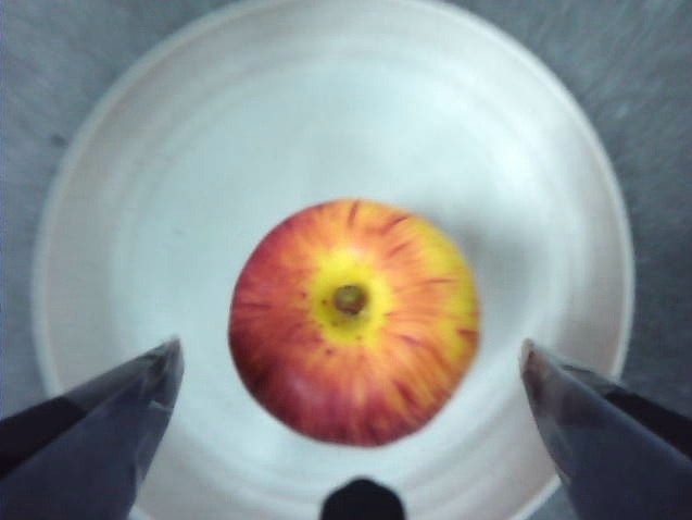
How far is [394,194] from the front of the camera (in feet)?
0.637

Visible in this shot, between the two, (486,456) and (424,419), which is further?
(486,456)

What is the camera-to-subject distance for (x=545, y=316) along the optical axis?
0.179 metres

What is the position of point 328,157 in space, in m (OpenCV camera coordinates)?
(-0.007, -0.042, 0.200)

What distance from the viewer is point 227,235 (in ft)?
0.655

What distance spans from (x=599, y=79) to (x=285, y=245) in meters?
0.147

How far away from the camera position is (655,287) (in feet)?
0.576

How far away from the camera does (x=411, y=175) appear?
0.638 feet

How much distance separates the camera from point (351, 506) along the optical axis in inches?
6.80

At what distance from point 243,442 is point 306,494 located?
3.0 centimetres

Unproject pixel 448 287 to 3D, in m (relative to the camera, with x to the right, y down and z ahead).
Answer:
(0.025, 0.007, 0.120)

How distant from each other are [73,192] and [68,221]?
1.3 cm

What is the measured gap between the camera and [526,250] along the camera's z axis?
0.184 metres

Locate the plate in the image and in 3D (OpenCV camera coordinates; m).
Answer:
(326, 108), at (-0.008, -0.063, 0.203)

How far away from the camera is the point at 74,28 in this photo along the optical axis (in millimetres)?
226

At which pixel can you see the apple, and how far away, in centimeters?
(352, 319), 12.0 centimeters

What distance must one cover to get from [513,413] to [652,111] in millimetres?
126

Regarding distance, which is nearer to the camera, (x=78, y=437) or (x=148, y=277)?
(x=78, y=437)

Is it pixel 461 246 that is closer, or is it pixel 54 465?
pixel 54 465
